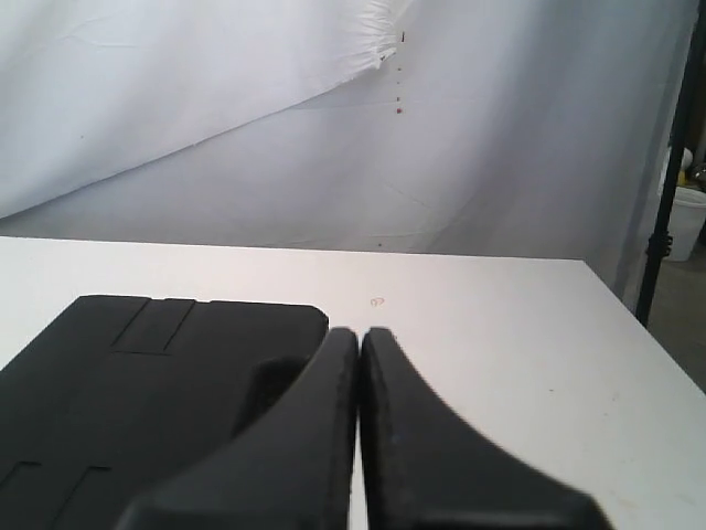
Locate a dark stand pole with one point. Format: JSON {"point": [662, 210]}
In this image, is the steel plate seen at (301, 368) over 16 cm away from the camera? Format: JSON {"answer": null}
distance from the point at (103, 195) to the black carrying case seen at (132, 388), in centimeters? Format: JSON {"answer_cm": 70.4}
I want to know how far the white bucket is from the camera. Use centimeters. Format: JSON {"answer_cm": 242.4}
